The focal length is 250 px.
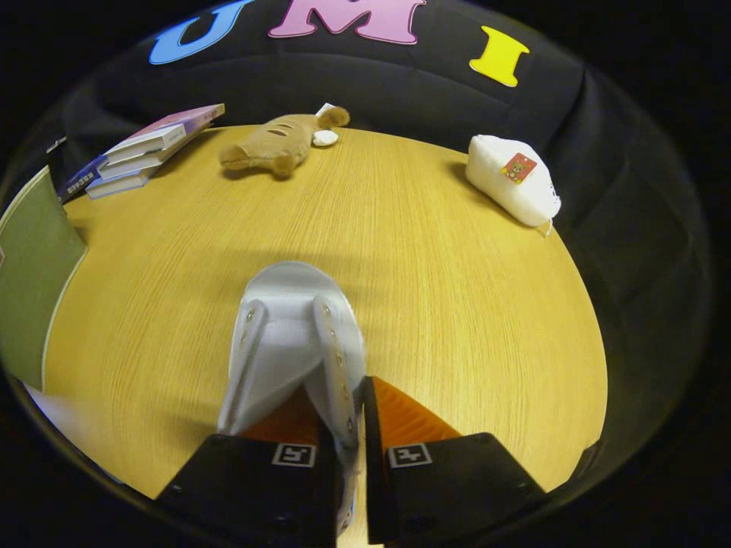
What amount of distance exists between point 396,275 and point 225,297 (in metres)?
0.162

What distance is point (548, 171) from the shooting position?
267 millimetres

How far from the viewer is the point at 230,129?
0.441m

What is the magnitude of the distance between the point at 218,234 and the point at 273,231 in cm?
6.3

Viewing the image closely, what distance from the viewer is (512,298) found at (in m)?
0.253

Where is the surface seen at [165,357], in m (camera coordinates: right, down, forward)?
(-0.168, 0.079, 0.149)

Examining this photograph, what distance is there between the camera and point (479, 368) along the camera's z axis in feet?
0.637

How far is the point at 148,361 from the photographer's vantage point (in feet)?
0.463

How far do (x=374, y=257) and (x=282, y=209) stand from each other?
0.129 meters

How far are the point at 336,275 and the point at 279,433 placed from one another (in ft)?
0.560

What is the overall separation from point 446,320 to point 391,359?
0.229 ft

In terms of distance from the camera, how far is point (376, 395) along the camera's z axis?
0.116m

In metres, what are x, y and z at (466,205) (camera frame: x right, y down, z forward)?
(0.157, -0.122, 0.354)

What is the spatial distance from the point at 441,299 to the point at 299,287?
138mm

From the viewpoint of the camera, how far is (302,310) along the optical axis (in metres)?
0.156

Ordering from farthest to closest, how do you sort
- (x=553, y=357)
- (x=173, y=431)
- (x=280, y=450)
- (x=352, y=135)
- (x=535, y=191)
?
(x=352, y=135), (x=535, y=191), (x=553, y=357), (x=173, y=431), (x=280, y=450)

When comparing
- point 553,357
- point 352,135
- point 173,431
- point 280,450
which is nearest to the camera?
point 280,450

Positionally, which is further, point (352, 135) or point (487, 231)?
point (352, 135)

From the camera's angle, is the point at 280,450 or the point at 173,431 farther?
the point at 173,431

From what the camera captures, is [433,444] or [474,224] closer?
[433,444]

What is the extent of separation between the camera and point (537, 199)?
0.958 ft

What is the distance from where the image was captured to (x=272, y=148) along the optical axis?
0.925 feet

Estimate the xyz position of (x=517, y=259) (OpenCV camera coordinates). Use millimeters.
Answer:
(210, -25, 299)
